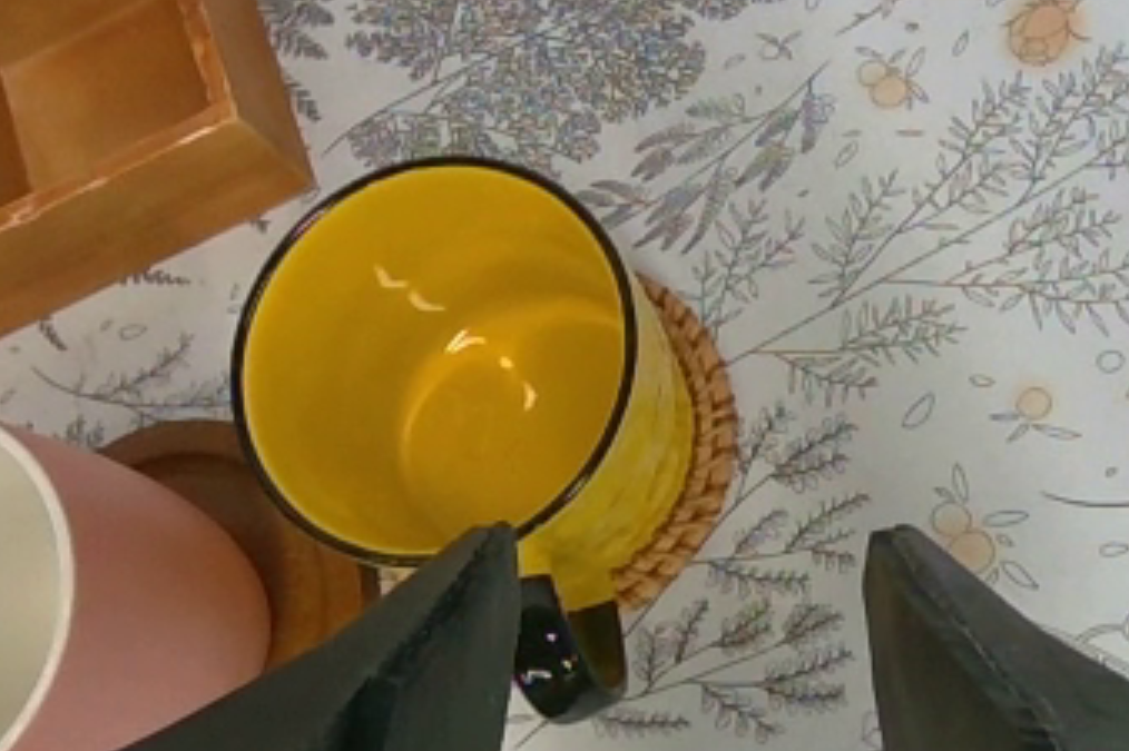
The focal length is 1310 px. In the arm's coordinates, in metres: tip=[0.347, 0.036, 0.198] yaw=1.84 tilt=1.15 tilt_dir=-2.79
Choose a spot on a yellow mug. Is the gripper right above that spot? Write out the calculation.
Yellow mug: at (452, 382)
Going straight down, the gripper lands at: (839, 671)
Offset right in the picture ~ -0.101 m
Offset up in the picture ~ 0.075 m
Picture right, in the arm's axes = (cos(yaw), sin(yaw)) = (cos(1.84), sin(1.84)) = (-0.266, 0.964)
Picture up, in the arm's axes = (-sin(yaw), cos(yaw)) = (-0.964, -0.266)
Move = offset right * picture right + offset up * picture up = -0.101 * (-0.266, 0.964) + 0.075 * (-0.964, -0.266) = (-0.045, -0.117) m
New position = tip + move = (0.347, 0.036) + (-0.045, -0.117) = (0.302, -0.081) m
Distance to move = sqrt((-0.045)**2 + (-0.117)**2) = 0.125 m
Lined up (within 0.02 m)? 0.125 >= 0.02, so no
